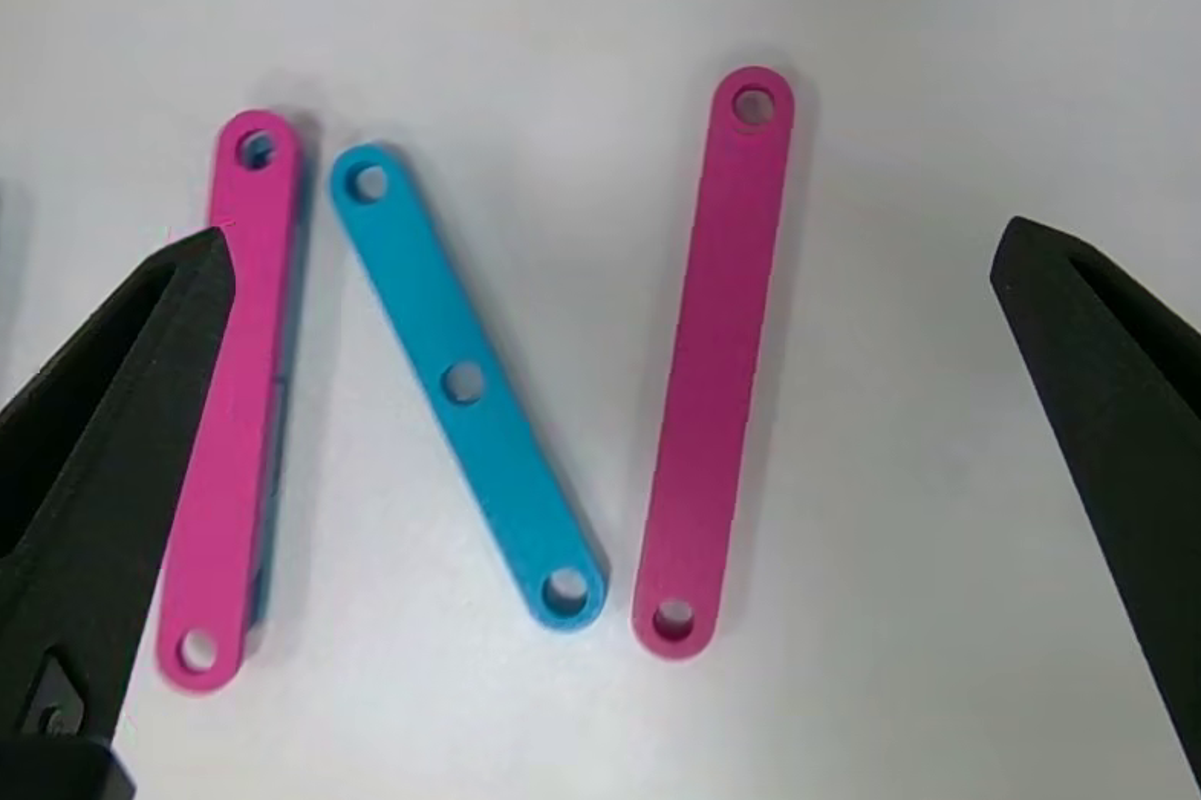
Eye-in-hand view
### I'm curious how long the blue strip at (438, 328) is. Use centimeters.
11.6 cm

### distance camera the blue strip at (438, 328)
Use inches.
8.7 in

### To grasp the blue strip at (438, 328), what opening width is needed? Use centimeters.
1.7 cm

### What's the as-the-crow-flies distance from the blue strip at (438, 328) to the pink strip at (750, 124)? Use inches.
3.2 in

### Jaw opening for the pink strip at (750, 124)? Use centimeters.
1.7 cm

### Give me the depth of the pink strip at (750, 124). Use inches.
8.5 in

